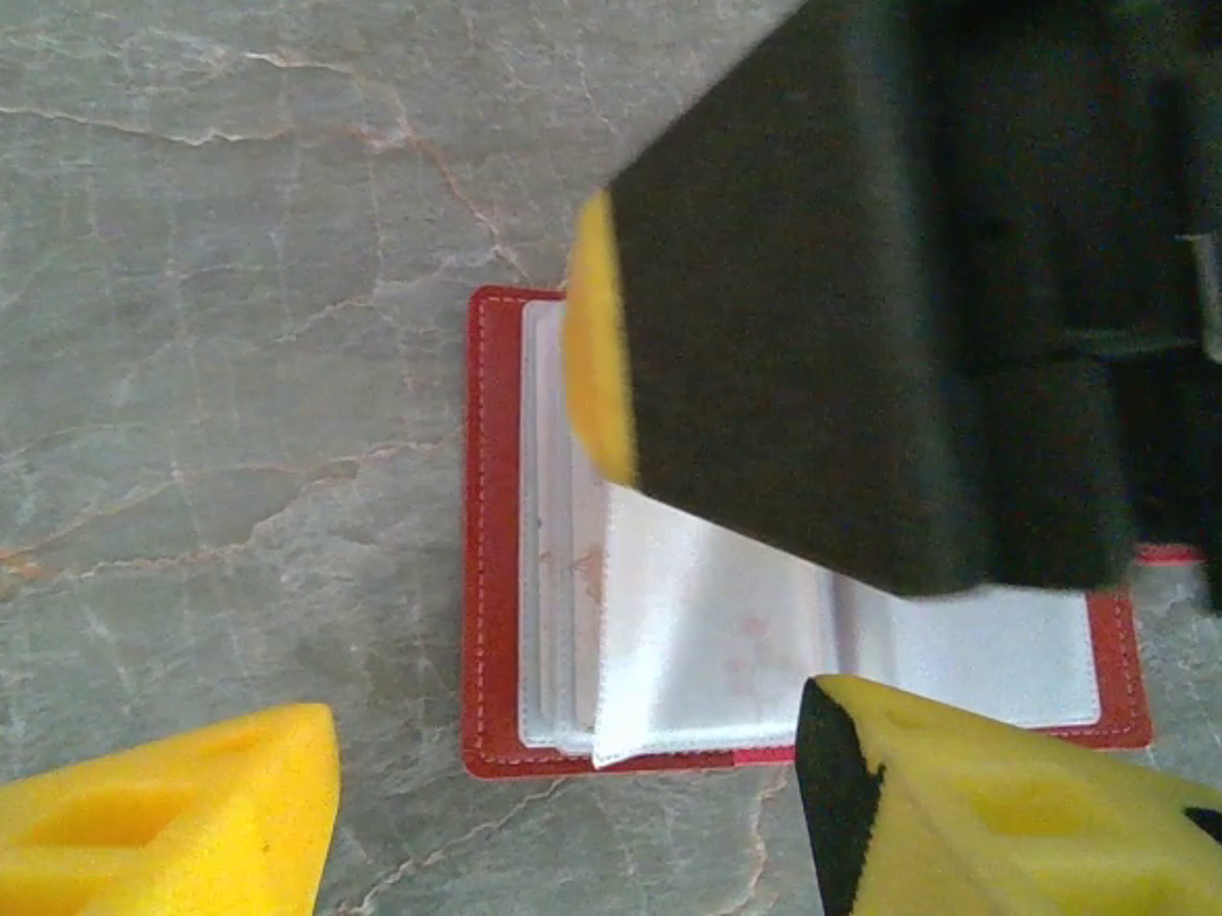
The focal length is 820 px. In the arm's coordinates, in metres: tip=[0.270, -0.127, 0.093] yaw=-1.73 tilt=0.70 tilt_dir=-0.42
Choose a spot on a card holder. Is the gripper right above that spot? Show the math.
Card holder: pixel (527, 742)
Spot straight below the gripper: (492, 670)
Offset right in the image ~ 0.007 m
Offset up in the image ~ -0.014 m
Image right, in the arm's axes = (cos(yaw), sin(yaw)) = (cos(-1.73), sin(-1.73)) = (-0.159, -0.987)
Image up, in the arm's axes = (-sin(yaw), cos(yaw)) = (0.987, -0.159)
Move = offset right * image right + offset up * image up = 0.007 * (-0.159, -0.987) + (-0.014) * (0.987, -0.159) = (-0.015, -0.005) m
New position = tip + move = (0.270, -0.127) + (-0.015, -0.005) = (0.255, -0.132) m
Distance to move = sqrt((-0.015)**2 + (-0.005)**2) = 0.016 m
Lined up (within 0.02 m)? 0.016 < 0.02, so yes
